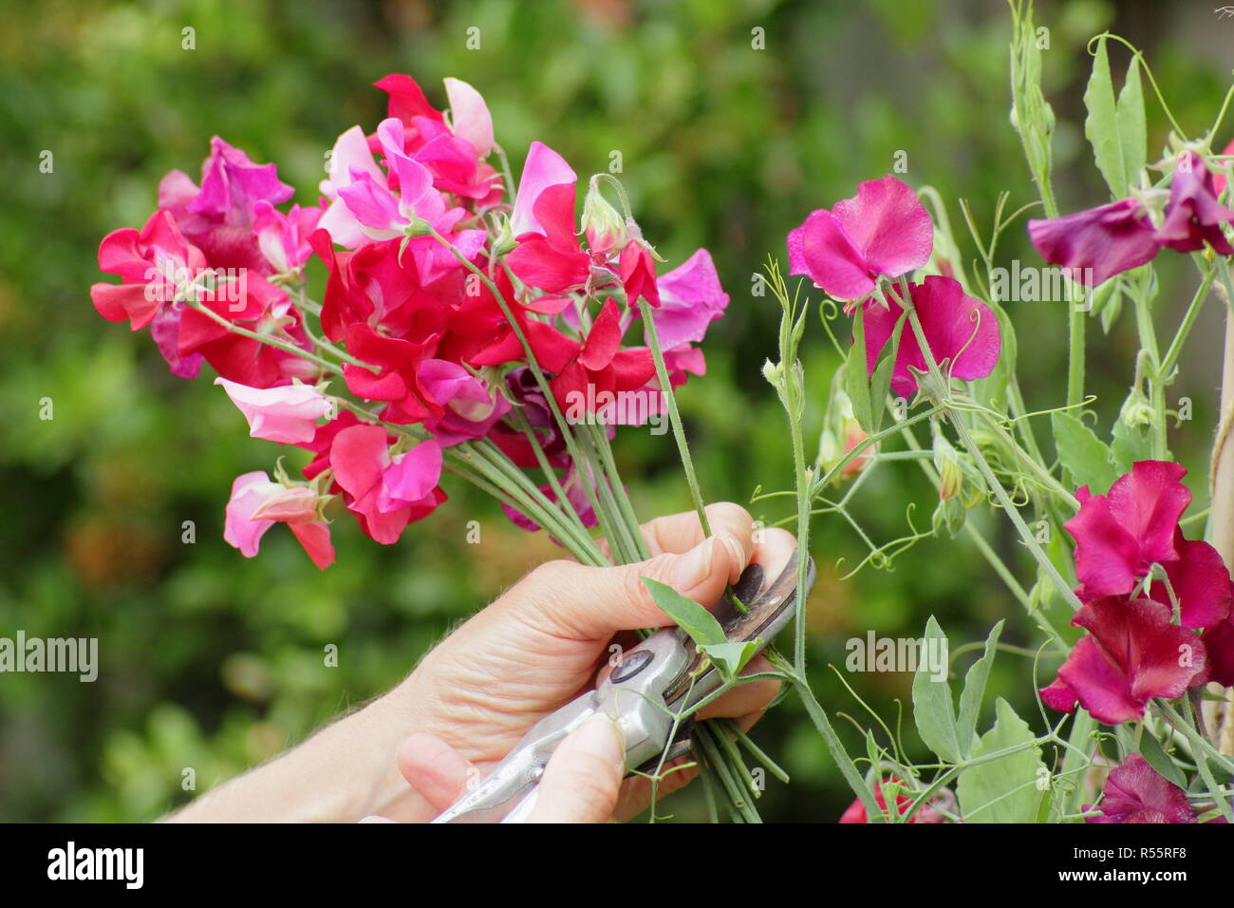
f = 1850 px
<question>Let me know the length of the green leaf at (1105, 122). A rough figure will do.</question>
<answer>4 cm</answer>
<question>Measure the straight-line distance from the pruning shears at (641, 697) to the green leaf at (1105, 122). A rough figure will do.</question>
<answer>21 cm</answer>
<question>Ignore everything else; how wide is the pink sweet pea flower at (1126, 660)? A rough figure will do.</question>
<answer>4 cm</answer>
<question>depth of the pruning shears at (641, 697)
A rough figure will do.</question>
<answer>53 cm</answer>
